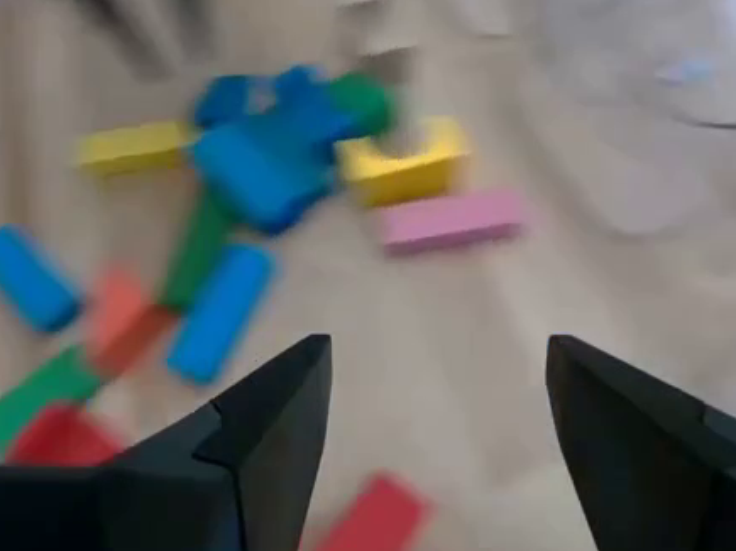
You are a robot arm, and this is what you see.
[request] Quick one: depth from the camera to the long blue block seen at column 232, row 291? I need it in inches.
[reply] 11.5 in
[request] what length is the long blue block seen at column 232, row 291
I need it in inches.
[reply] 3.0 in
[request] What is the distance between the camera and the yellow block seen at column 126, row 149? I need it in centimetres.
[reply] 33.6 cm
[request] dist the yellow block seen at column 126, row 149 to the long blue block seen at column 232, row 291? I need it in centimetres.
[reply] 12.4 cm
